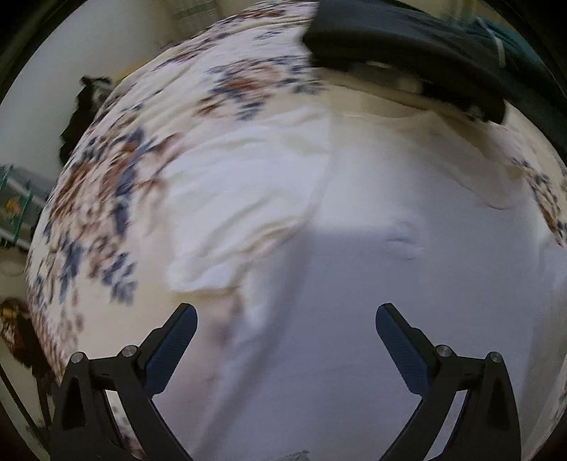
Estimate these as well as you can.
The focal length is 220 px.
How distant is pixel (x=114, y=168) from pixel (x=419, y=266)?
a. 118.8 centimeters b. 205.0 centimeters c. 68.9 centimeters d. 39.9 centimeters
d. 39.9 centimeters
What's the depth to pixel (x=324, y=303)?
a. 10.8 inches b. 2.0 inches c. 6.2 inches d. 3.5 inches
c. 6.2 inches
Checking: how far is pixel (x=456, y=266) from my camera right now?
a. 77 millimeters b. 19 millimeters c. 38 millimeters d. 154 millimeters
d. 154 millimeters
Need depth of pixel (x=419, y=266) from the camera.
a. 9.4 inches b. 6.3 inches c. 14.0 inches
b. 6.3 inches
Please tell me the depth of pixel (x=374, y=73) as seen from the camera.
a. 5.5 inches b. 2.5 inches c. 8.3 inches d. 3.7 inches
c. 8.3 inches
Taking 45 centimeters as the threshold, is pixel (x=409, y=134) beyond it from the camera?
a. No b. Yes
a. No
